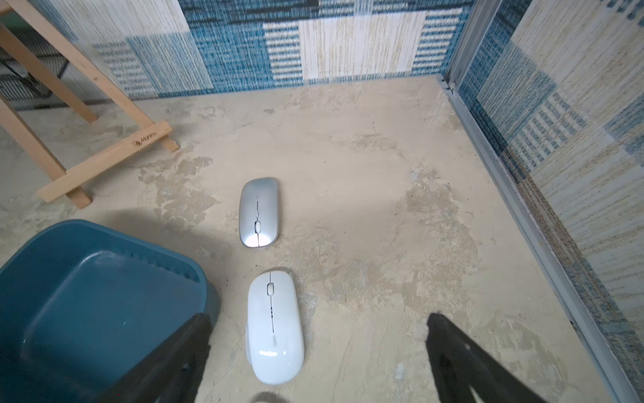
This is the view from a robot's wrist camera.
Q1. How far is the mouse at pixel (273, 325) from where the picture was taken (mm)? Number only.
A1. 248

Q2. What's the lateral misalignment of the mouse at pixel (273, 325) relative to the jaws (mm)?
A2. left: 50

